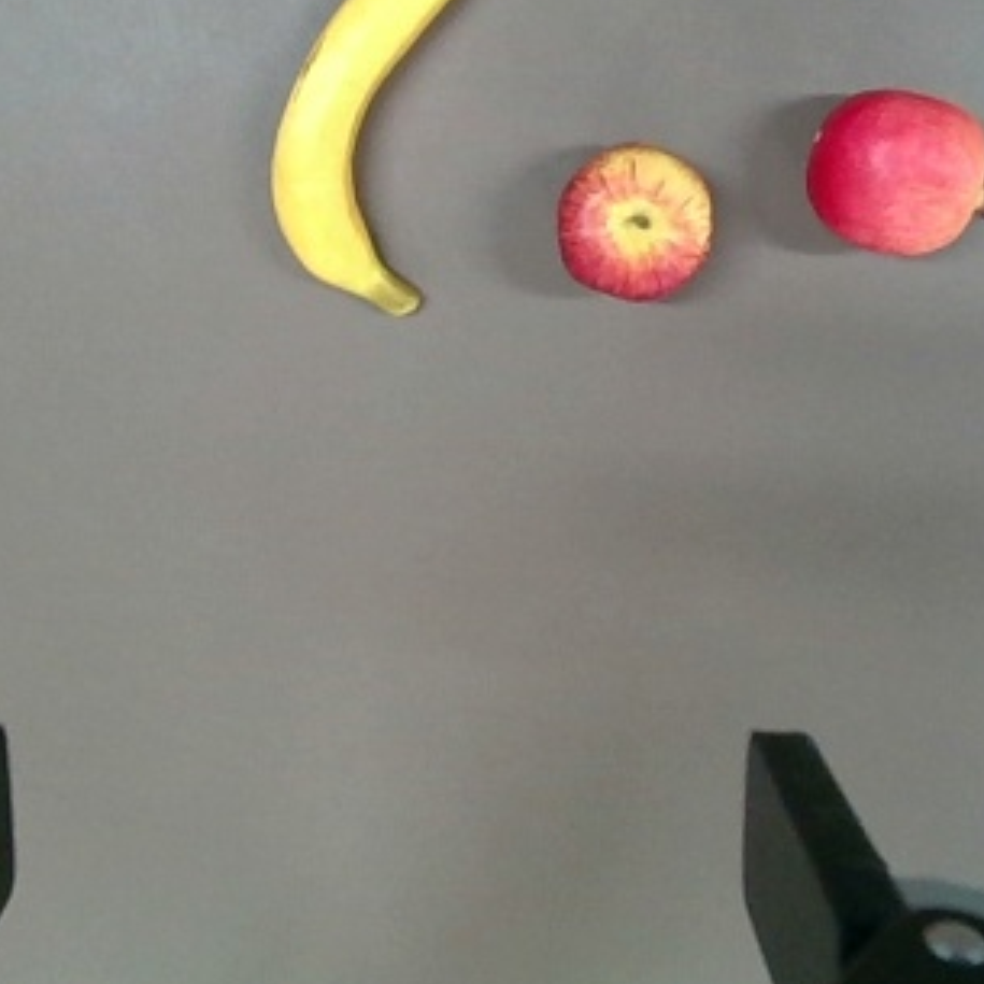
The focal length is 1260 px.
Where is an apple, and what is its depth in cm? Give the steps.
Position in the image: (633, 204)
Opposite edges: (635, 143), (635, 301)
Size in the image = 301 − 143 = 158 px
Physical size ≈ 7.1 cm
Depth = focal length × physical size / size in the image = 1260 × 7.1 / 158 = 56.6 cm
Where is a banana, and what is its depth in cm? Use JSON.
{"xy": [375, 27], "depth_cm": 57.7}
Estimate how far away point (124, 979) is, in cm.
70.7
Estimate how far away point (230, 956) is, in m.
0.700
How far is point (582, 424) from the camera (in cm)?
63.9
